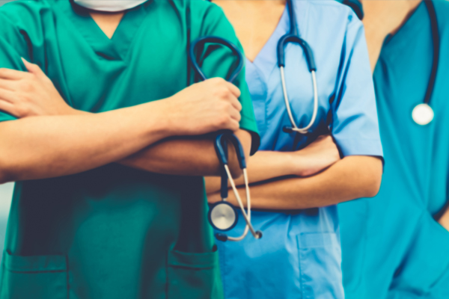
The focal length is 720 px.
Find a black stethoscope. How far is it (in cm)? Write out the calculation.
Pixel: (223, 139)
Edges: (211, 36), (235, 239)
Apparent size = √((235 - 211)² + (239 - 36)²) = 204 px
Physical size ≈ 33.1 cm
Depth = focal length × physical size / apparent size = 720 × 33.1 / 204 = 116.8 cm
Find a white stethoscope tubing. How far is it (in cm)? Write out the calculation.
Pixel: (241, 205)
Edges: (226, 164), (247, 234)
Apparent size = √((247 - 226)² + (234 - 164)²) = 73 px
Physical size ≈ 11.7 cm
Depth = focal length × physical size / apparent size = 720 × 11.7 / 73 = 115.4 cm
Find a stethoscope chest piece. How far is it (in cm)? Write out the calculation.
Pixel: (223, 216)
Edges: (213, 205), (233, 227)
Apparent size = √((233 - 213)² + (227 - 205)²) = 30 px
Physical size ≈ 4.8 cm
Depth = focal length × physical size / apparent size = 720 × 4.8 / 30 = 115.2 cm
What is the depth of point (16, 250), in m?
1.18
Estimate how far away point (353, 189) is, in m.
1.46
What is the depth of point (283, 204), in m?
1.46
